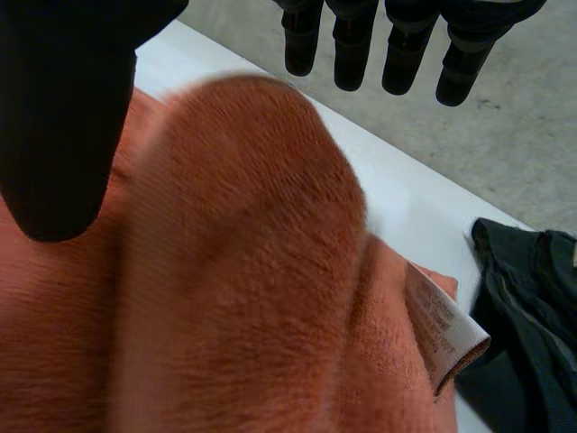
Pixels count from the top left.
[request] Pixel (262,33) — depth? (in millimetres) Just the number.
[reply] 533
[request] What depth would a depth sensor at the camera report for pixel (538,173)? (in millimetres) Just the number.
[reply] 472
[request] How far does the camera sit from pixel (328,124)? (in millimetres) Just the number.
[reply] 485
[request] Determine whether pixel (365,142) is located at a distance greater than 300 millimeters from the camera.
[reply] yes
[request] How far into the scene is pixel (561,206), counting from the camera? (in millimetres) Just the number.
[reply] 475
[request] Camera distance of pixel (247,38)? (in millimetres) Just the number.
[reply] 543
[request] Camera-to-pixel (549,212) range? (in millimetres) Just the number.
[reply] 483
